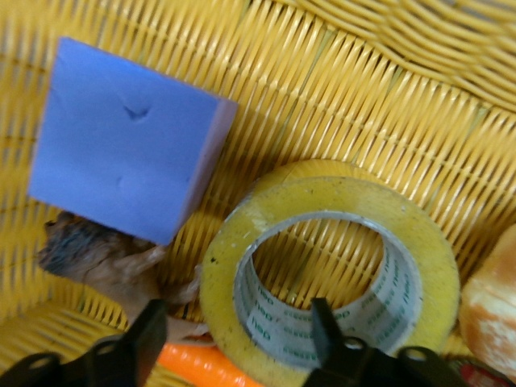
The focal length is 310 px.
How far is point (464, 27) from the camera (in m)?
0.122
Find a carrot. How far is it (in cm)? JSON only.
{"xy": [193, 367], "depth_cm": 18.1}
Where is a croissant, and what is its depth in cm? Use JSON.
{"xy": [492, 314], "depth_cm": 14.2}
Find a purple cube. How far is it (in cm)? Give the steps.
Pixel: (121, 145)
Opposite edges: (92, 220), (150, 70)
Apparent span = √((150 − 92)² + (220 − 70)²) = 161 px
Actual span ≈ 6.1 cm
Distance from the camera = focal length × actual span / apparent span = 310 × 6.1 / 161 = 11.7 cm
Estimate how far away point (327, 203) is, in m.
0.118
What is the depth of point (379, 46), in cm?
14.7
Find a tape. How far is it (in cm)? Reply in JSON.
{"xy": [419, 266], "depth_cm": 12.3}
